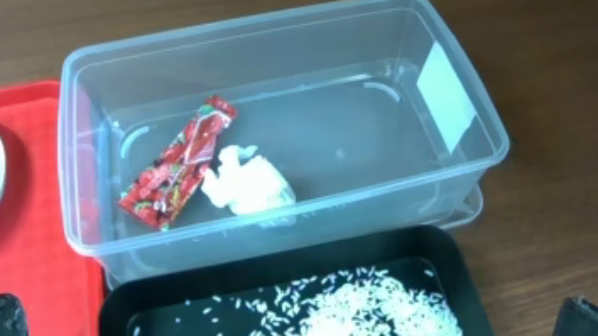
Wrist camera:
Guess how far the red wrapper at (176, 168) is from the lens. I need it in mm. ~473mm
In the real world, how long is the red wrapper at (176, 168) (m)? ~0.130m
